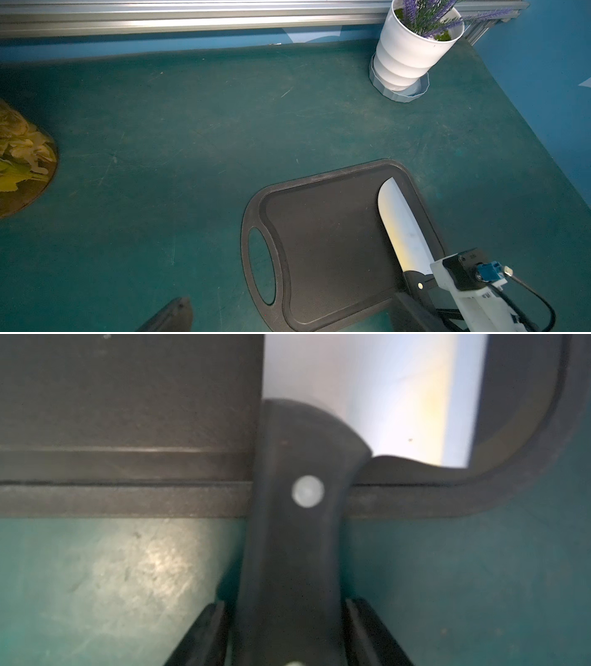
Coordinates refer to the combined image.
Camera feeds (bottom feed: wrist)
How far sideways must you move the gripper to be aligned with the black cutting board seen at (51, 354)? Reply in plain English.
Answer: To line the gripper up with the black cutting board seen at (51, 354), it needs to move 7.2 cm to the left.
how far till the fingertips are even with the black cutting board seen at (51, 354)
Reply in plain English.
Answer: The black cutting board seen at (51, 354) lies ahead of the gripper tips, along the gripper axis, by 2.7 cm.
How far is the knife seen at (294, 529) from the end effector fingertips? Reply in plain English.
Answer: The knife seen at (294, 529) is located 4.1 cm from the end effector's fingertips.
